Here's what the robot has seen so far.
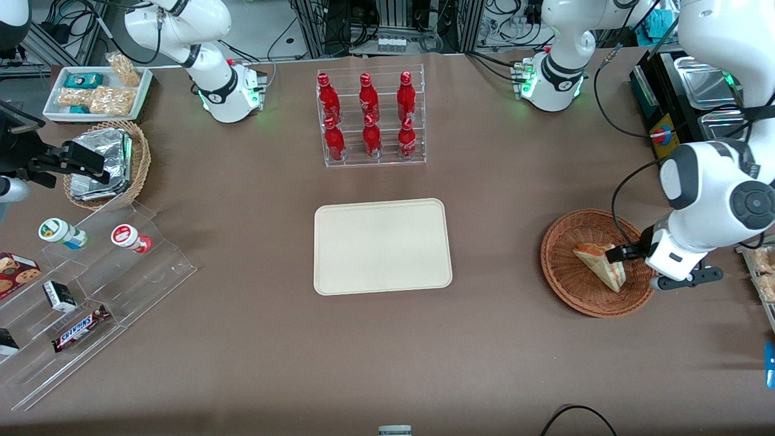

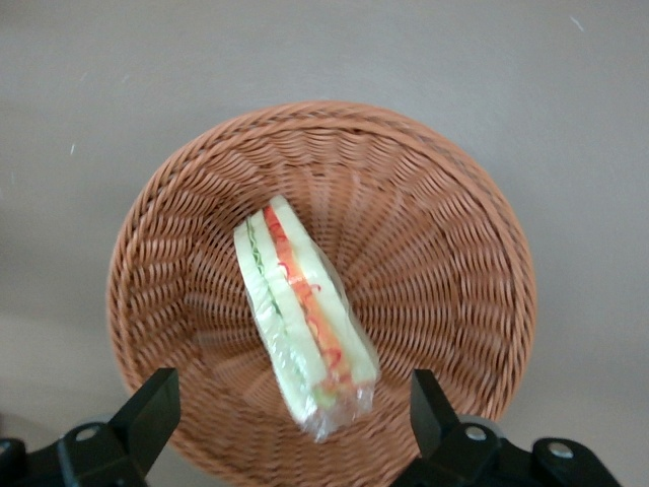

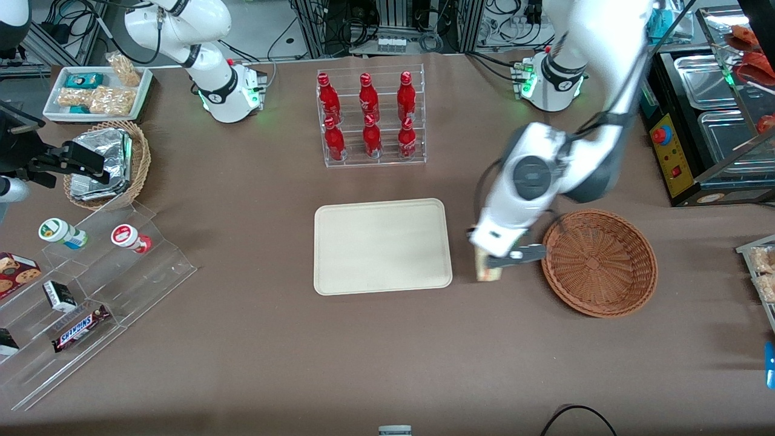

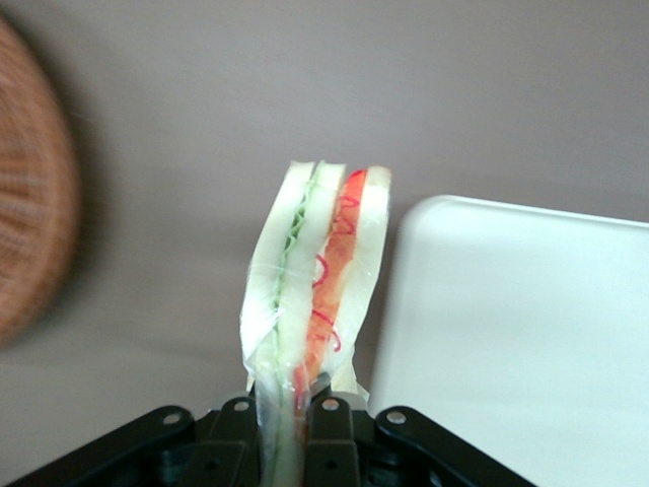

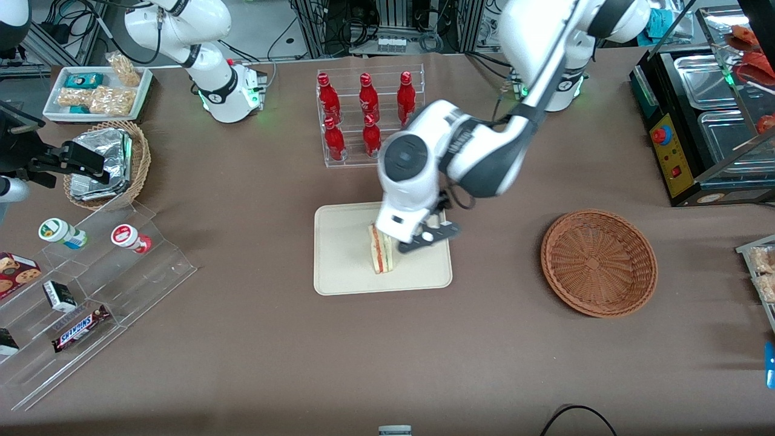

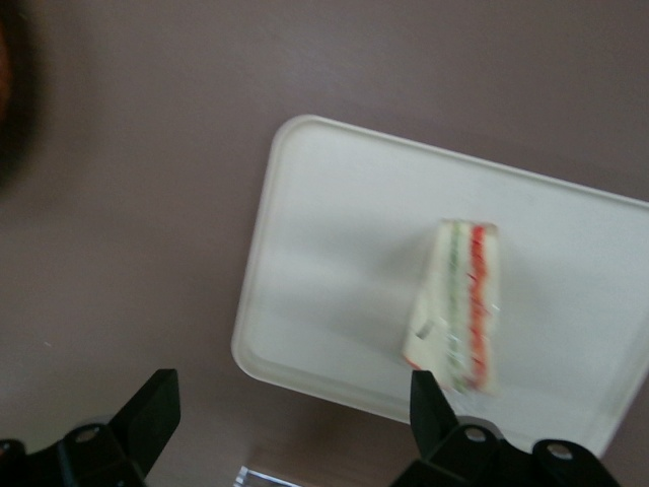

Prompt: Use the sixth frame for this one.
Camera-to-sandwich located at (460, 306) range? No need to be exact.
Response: 13 inches

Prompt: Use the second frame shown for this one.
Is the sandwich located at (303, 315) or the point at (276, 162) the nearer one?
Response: the sandwich located at (303, 315)

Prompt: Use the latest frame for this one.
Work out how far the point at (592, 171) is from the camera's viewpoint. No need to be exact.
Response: 13 inches

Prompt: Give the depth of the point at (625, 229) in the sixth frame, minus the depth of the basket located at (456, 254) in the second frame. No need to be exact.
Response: 2 inches

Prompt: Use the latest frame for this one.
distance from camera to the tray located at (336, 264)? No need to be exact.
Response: 15 inches

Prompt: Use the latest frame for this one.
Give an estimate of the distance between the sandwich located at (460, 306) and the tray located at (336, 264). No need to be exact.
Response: 5 inches

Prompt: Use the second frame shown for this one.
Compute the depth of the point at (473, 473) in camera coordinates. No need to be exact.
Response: 3 inches

